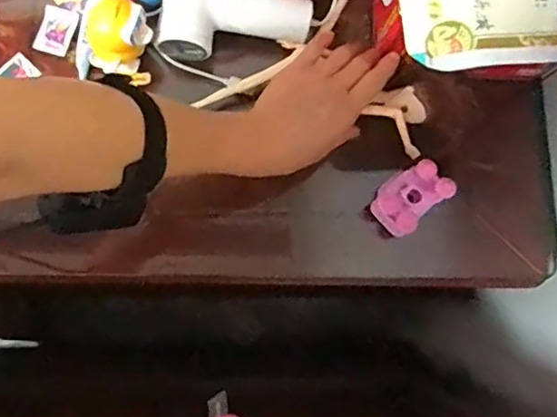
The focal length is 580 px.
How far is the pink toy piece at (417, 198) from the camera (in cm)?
54.3
